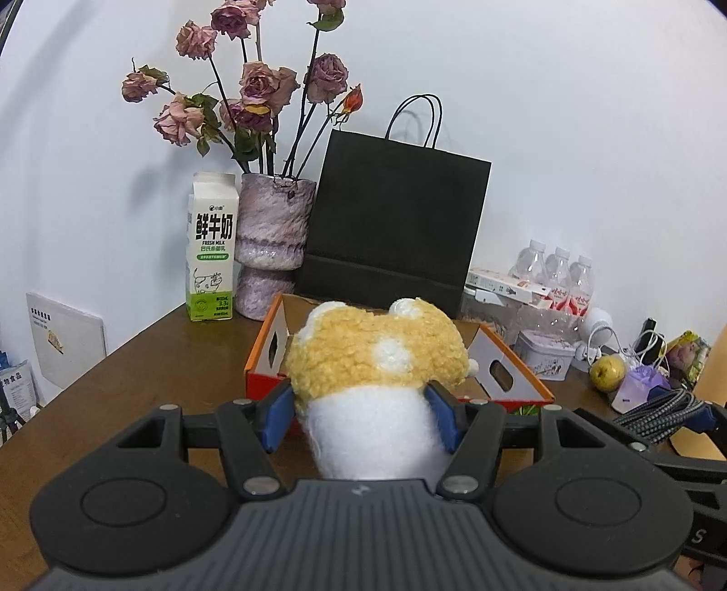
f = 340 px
Input: Between the open orange cardboard box @ (509, 364) and the black paper bag @ (391, 227), what's closest to the camera?
Output: It looks like the open orange cardboard box is nearer.
Input: Need depth of the milk carton @ (211, 248) from the camera. (Unit: centimeters)
Output: I'd estimate 48.5 cm.
Input: Range to the spot at pixel (645, 217) in centimeters?
Output: 56.2 cm from the camera.
Input: What's the distance to the spot at pixel (273, 140) from the camera position in centimeters?
Output: Somewhere near 44.1 cm.
Input: how far apart the open orange cardboard box @ (509, 364) and the black paper bag @ (391, 227)
(Unit: centimeters)
Output: Roughly 26.6 cm in a straight line.
